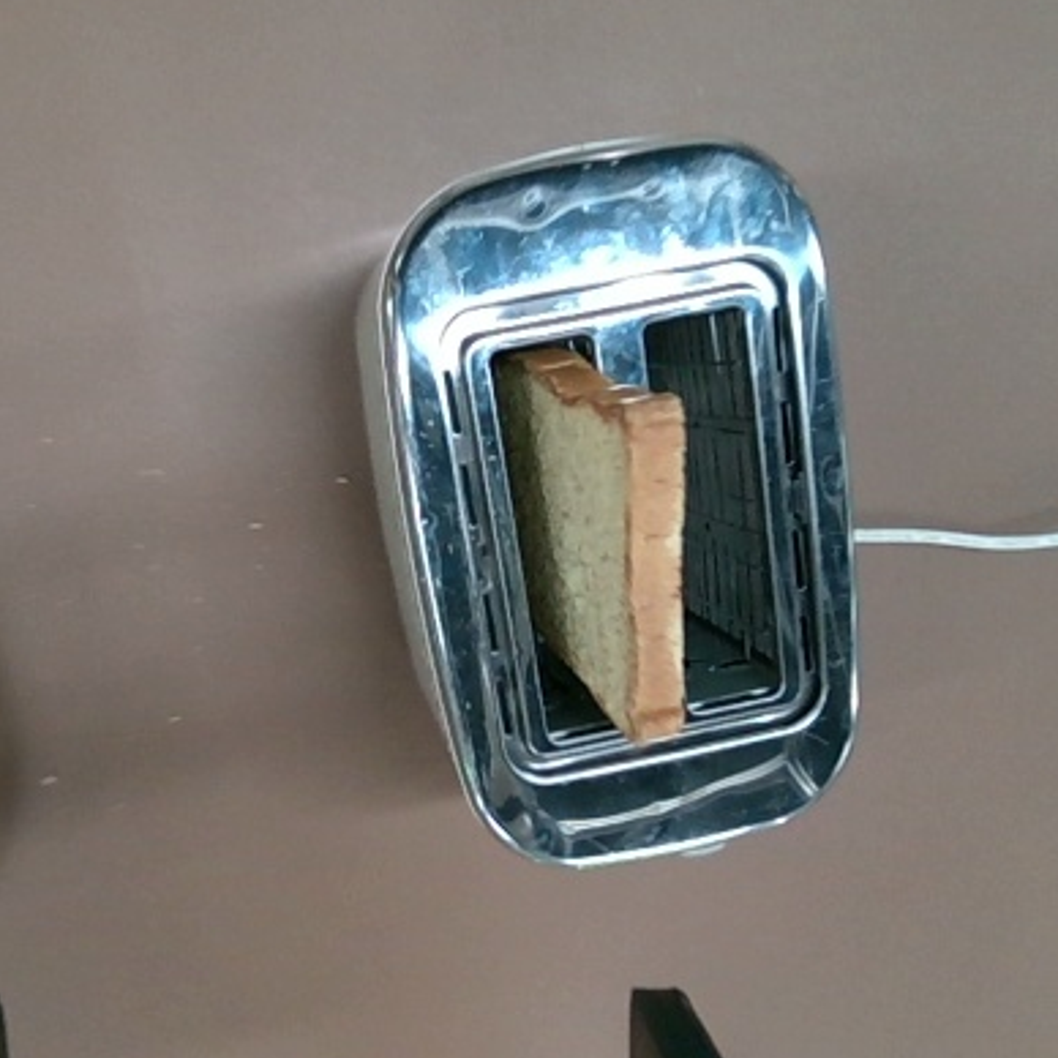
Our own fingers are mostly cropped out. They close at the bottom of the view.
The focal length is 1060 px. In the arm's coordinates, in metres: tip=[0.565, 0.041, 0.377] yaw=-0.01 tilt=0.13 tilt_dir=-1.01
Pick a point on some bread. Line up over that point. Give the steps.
Bread: pixel (593, 445)
Going straight down, the gripper lands at: (307, 576)
Gap right in the image ≈ 0.088 m
Gap up in the image ≈ 0.076 m
Image right, in the arm's axes = (cos(yaw), sin(yaw)) = (cos(-0.01), sin(-0.01)) = (1.000, -0.010)
Image up, in the arm's axes = (-sin(yaw), cos(yaw)) = (0.010, 1.000)
Move = gap right × image right + gap up × image up = 0.088 × (1.000, -0.010) + 0.076 × (0.010, 1.000) = (0.089, 0.075) m
Target = tip + move = (0.565, 0.041) + (0.089, 0.075) = (0.654, 0.116) m
Distance to move = √(0.089² + 0.075²) = 0.116 m
Lined up to begin with (within 0.02 m)? 0.116 ≥ 0.02, so no
